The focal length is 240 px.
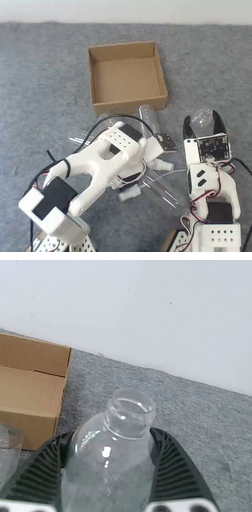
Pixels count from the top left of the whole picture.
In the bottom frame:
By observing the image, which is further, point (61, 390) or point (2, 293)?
point (2, 293)

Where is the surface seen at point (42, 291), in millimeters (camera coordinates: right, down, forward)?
(-166, -187, 467)

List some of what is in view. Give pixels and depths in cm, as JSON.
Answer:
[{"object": "uncapped bottle", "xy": [115, 465], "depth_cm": 11.0}]

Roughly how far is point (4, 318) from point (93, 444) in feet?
1.626

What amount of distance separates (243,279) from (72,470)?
470 millimetres

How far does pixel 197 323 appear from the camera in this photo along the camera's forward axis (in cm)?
49.4

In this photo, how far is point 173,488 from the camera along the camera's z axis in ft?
0.288

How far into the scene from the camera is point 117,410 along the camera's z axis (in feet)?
0.361

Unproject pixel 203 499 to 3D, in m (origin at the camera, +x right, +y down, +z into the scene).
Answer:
(0.025, 0.037, 0.078)

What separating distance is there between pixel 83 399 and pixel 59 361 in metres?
0.078

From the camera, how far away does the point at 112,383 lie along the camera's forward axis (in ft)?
1.501

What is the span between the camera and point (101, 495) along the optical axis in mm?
112

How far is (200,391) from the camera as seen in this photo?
0.522 metres

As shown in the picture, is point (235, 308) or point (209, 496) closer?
point (209, 496)

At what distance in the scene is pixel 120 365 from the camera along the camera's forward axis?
0.519 meters

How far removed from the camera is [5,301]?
0.484 meters

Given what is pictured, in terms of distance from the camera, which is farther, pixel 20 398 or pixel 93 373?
pixel 93 373

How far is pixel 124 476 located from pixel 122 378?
37.3 cm
